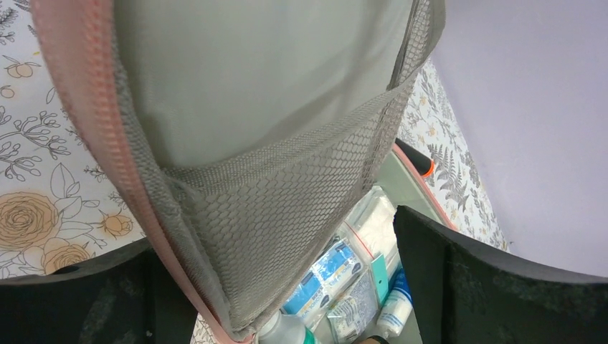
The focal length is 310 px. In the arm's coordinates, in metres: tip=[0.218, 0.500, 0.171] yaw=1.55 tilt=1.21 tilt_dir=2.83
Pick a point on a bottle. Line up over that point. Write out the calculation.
Bottle: at (284, 330)
Spot straight below the gripper: (196, 231)
Offset right in the picture ≈ 0.065 m
Offset up in the picture ≈ -0.083 m
Picture right, in the arm's axes = (cos(yaw), sin(yaw)) = (cos(1.55), sin(1.55)) = (0.021, 1.000)
Picture up, in the arm's axes = (-sin(yaw), cos(yaw)) = (-1.000, 0.021)
Move = offset right · picture right + offset up · picture up = 0.065 · (0.021, 1.000) + (-0.083) · (-1.000, 0.021) = (0.084, 0.063) m
Goal = tip + move = (0.218, 0.500) + (0.084, 0.063) = (0.302, 0.563) m
Length of the move = √(0.084² + 0.063²) = 0.105 m
Lined up before the move (within 0.02 m)? 0.105 ≥ 0.02, so no
